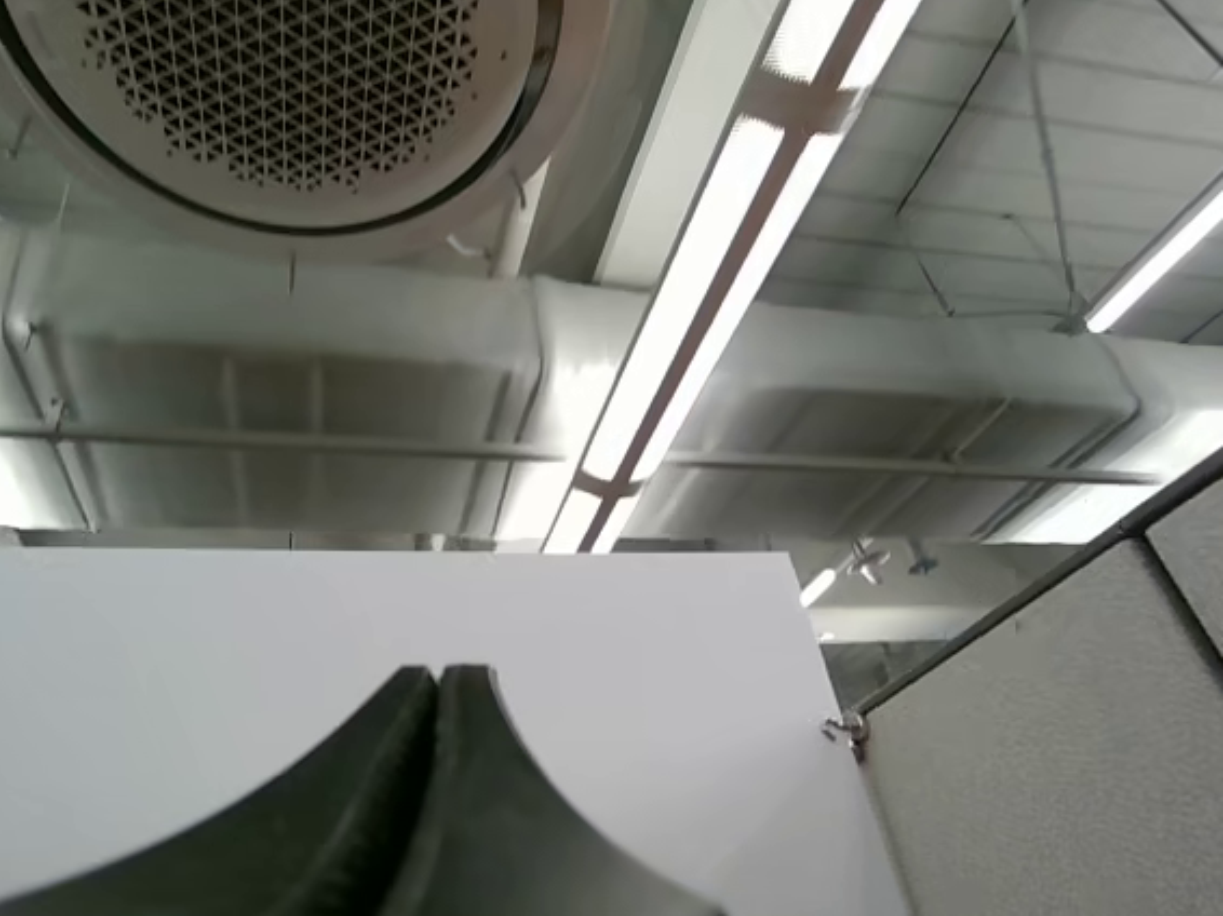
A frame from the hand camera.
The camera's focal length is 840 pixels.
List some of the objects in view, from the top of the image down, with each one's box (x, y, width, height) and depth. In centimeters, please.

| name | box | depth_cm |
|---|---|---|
| linear ceiling light | [1085, 175, 138, 158] | 253.0 |
| metal clamp | [821, 709, 50, 54] | 76.7 |

